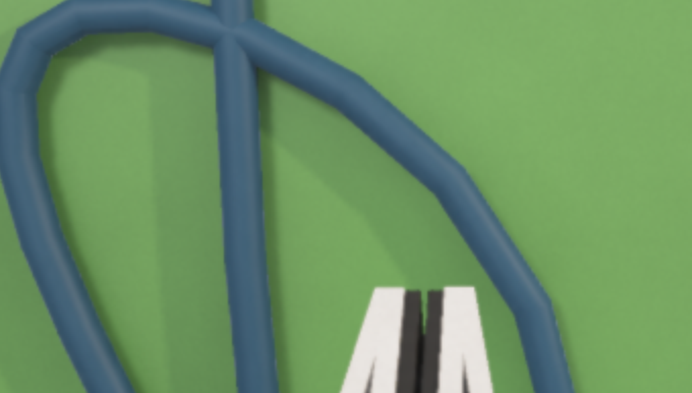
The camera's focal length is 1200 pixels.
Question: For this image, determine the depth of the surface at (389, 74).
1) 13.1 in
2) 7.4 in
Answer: 2)

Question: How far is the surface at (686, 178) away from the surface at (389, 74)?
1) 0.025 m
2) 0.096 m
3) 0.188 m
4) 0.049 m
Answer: 4)

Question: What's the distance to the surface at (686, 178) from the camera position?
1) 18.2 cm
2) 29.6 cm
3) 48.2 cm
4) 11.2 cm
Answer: 1)

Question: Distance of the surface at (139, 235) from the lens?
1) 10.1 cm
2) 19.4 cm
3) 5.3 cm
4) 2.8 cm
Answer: 2)

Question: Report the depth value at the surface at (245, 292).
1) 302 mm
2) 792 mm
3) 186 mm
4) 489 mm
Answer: 3)

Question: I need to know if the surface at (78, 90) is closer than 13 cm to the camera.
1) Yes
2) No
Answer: 2)

